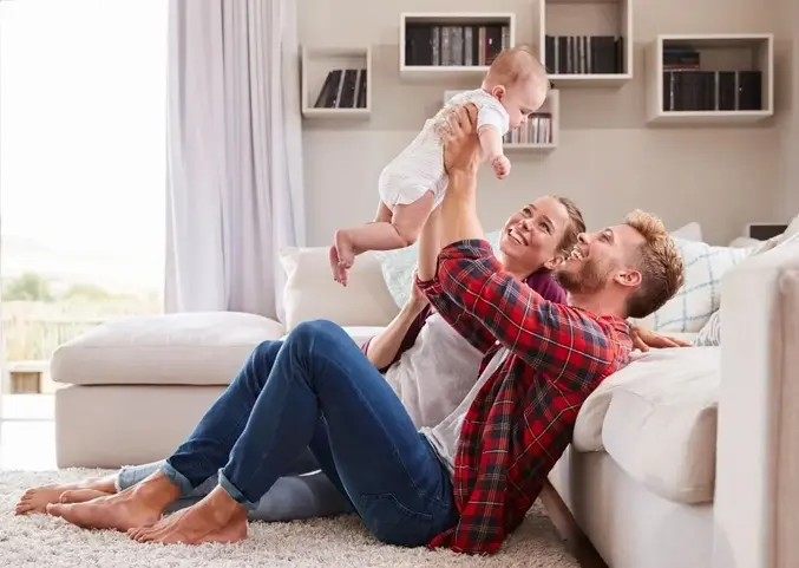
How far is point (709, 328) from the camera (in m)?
2.504
